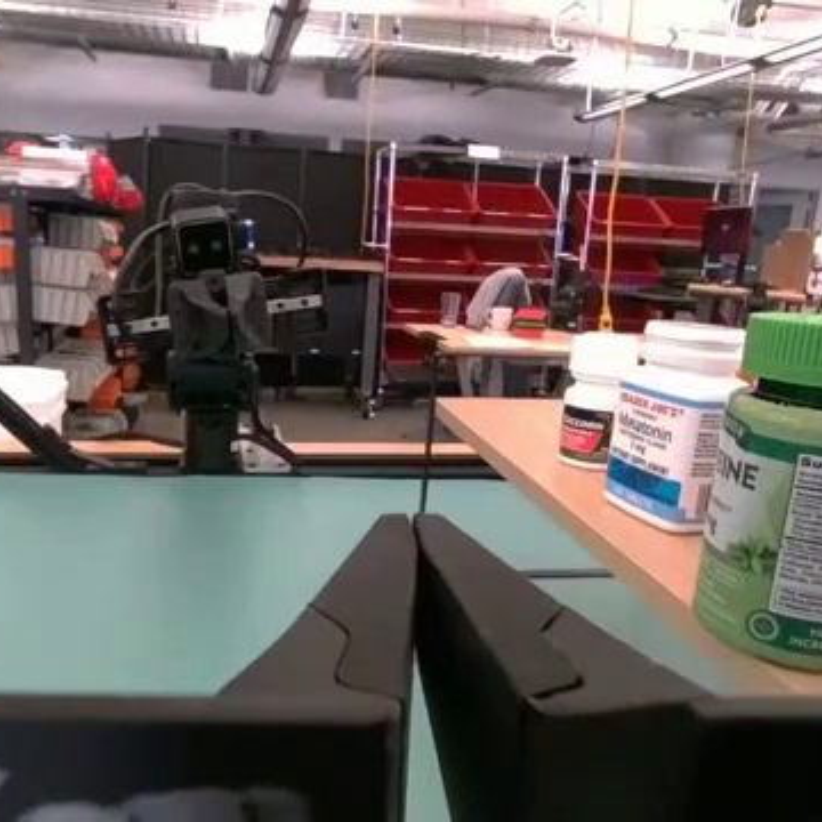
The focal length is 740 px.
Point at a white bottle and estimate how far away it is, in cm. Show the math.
Location: (681, 387)
Edges: (643, 519), (699, 326)
Size in pixels = √((699 − 643)² + (519 − 326)²) = 201 px
Physical size ≈ 8.3 cm
Distance = focal length × physical size / size in pixels = 740 × 8.3 / 201 = 30.6 cm
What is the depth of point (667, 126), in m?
4.915
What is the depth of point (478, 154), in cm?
452.1
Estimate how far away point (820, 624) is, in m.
0.200
